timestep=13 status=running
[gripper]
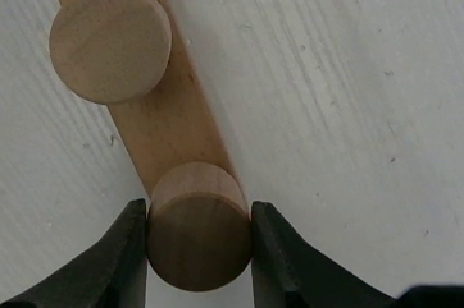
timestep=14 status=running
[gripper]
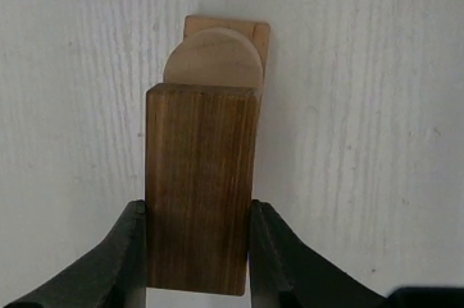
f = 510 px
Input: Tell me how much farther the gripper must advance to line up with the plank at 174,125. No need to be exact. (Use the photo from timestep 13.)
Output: About 2cm
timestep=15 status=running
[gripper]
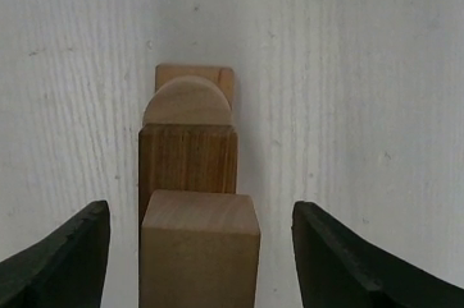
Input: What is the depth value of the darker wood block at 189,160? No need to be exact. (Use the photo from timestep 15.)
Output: About 15cm
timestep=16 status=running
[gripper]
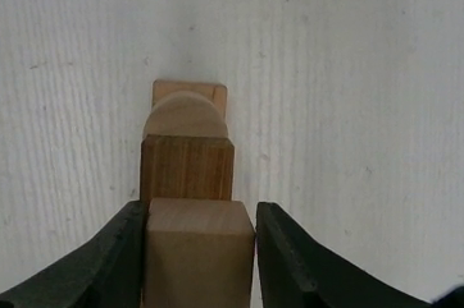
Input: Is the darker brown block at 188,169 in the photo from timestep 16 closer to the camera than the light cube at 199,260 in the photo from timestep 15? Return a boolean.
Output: False
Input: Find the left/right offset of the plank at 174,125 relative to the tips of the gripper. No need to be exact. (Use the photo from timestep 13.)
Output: Left by 1cm
